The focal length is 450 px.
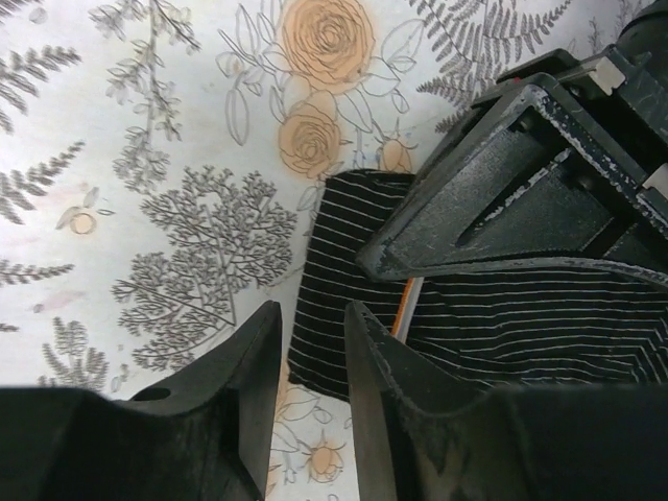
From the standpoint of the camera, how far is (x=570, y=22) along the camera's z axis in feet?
0.739

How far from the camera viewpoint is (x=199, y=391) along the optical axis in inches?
2.95

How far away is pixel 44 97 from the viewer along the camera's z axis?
0.475ft

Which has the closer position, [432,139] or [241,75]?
[241,75]

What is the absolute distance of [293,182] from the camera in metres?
0.183

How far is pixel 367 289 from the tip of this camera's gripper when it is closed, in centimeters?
4.7

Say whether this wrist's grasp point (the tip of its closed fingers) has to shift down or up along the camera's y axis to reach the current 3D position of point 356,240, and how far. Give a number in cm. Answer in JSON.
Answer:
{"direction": "up", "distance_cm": 2.4}

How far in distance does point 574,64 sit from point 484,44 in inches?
2.79

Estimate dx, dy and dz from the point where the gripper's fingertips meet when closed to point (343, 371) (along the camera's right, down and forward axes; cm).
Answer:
(1.2, 3.2, 4.4)

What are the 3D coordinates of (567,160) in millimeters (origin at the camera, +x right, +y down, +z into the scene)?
(76, -30, 151)

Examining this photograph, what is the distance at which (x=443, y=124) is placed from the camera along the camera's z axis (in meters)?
0.206

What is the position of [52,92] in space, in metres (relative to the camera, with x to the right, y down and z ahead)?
(-0.094, -0.053, 0.146)

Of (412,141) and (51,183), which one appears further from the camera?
(412,141)

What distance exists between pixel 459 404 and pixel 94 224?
14.1cm

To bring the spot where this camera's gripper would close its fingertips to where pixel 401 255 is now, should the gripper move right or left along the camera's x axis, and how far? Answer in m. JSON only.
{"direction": "right", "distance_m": 0.032}

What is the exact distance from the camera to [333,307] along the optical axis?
19.0cm

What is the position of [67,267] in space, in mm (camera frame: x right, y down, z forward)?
(-94, 6, 155)

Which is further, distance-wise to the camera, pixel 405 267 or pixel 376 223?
pixel 376 223

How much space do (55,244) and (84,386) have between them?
54 mm

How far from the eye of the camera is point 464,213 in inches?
6.32

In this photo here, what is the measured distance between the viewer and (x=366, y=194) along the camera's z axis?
0.190 metres

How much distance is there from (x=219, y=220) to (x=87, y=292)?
0.054 metres

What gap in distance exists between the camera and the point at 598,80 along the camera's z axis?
0.431 feet

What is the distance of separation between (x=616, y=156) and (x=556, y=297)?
0.101 m

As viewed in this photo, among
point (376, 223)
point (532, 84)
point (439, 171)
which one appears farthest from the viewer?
point (376, 223)

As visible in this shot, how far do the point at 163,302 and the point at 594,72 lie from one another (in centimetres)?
16.1

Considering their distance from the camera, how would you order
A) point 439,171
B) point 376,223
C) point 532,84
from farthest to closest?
point 376,223
point 439,171
point 532,84
